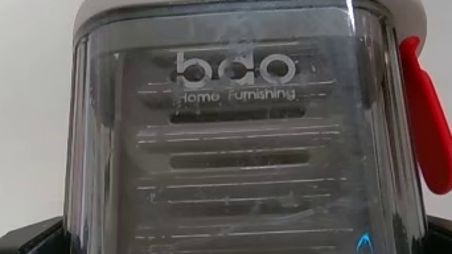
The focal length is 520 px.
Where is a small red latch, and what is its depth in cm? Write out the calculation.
Pixel: (430, 130)
Edge pixels: (408, 39), (446, 192)
Apparent size = sqrt((446 - 408)**2 + (192 - 39)**2) = 158 px
True size ~ 3.2 cm
Depth = focal length * true size / apparent size = 520 * 3.2 / 158 = 10.5 cm
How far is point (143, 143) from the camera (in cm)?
9.4
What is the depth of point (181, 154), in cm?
9.3
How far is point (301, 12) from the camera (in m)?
0.097
